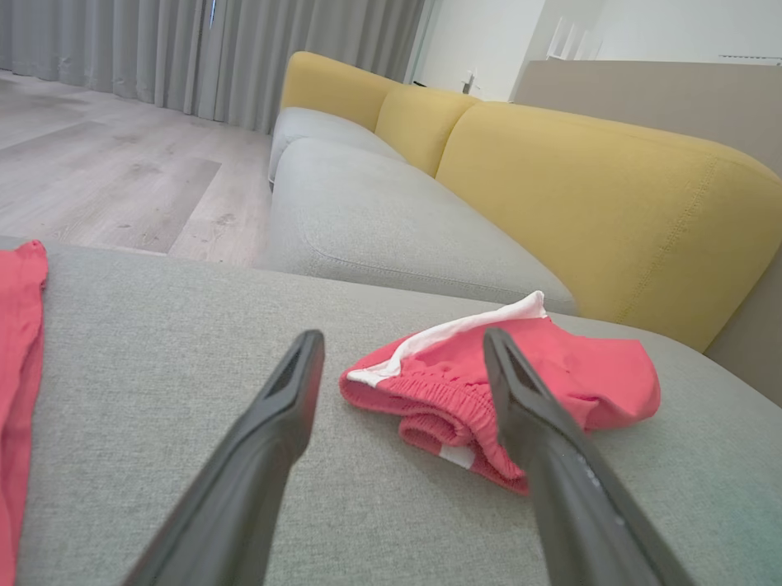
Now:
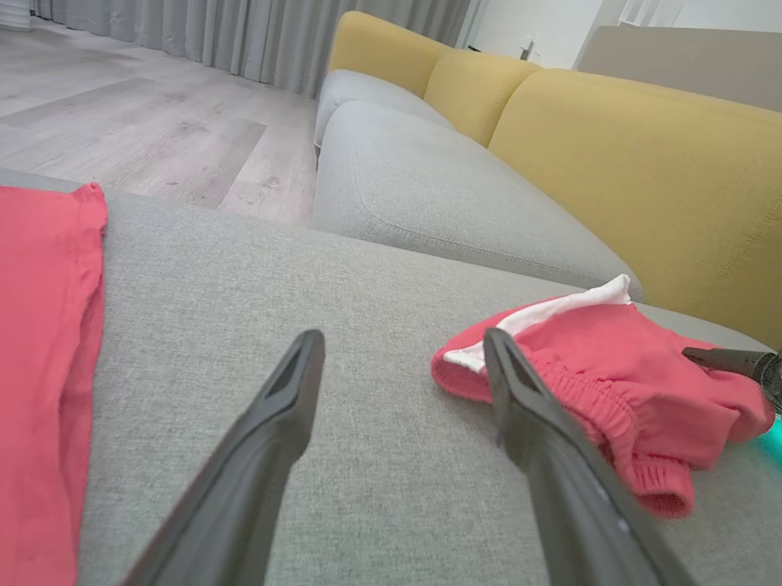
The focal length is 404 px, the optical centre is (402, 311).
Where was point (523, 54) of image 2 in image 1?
[464, 88]
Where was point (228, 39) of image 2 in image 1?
[180, 81]
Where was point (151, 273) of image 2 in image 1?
[88, 320]
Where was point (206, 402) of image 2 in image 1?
[133, 430]
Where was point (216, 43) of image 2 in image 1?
[168, 84]
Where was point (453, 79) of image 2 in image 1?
[400, 113]
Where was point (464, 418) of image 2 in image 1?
[369, 428]
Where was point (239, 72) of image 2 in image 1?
[193, 112]
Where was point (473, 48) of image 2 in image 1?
[419, 83]
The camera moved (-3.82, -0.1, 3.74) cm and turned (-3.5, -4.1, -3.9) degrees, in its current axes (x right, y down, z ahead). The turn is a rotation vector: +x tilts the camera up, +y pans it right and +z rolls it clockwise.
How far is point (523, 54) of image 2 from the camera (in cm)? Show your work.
Match in image 1: (464, 88)
Lens distortion: small
With the camera's turn undone = (464, 88) rotated by (3.5, 4.1, 3.9) degrees = (514, 57)
Disparity in x = 514 - 523 = -9 px, too small to triangulate
Estimated depth ≈ 207.0 cm
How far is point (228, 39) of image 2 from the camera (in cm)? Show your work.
Match in image 1: (180, 81)
Lens distortion: too large to triangulate
Estimated depth ≈ 290.6 cm
